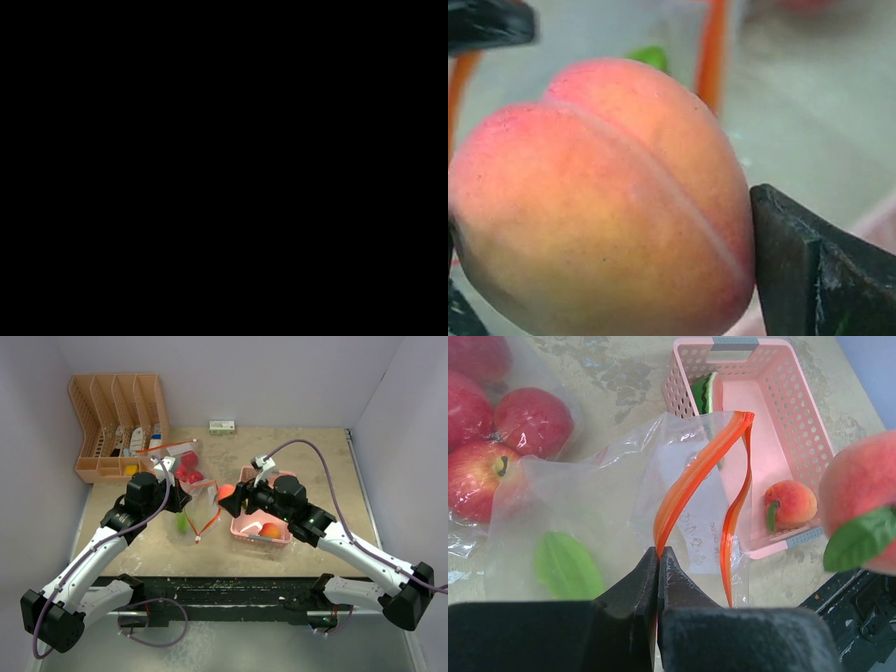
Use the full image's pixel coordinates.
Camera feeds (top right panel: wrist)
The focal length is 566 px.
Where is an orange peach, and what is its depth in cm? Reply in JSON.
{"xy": [599, 194], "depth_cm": 11.3}
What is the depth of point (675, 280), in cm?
11.4
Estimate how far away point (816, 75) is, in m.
0.412
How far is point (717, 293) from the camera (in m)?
0.120
